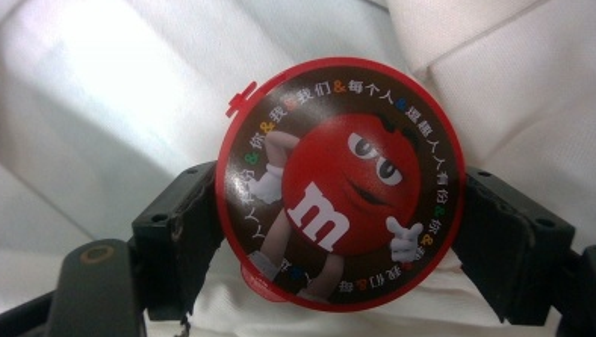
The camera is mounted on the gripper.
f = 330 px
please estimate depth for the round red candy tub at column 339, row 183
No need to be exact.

8 cm

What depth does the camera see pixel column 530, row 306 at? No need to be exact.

7 cm

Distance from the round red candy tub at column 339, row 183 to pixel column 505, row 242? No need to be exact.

4 cm

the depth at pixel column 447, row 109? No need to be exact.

12 cm

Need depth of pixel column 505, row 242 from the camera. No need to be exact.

7 cm

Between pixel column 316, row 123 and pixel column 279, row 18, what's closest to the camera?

Pixel column 316, row 123

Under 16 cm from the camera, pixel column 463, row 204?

Yes

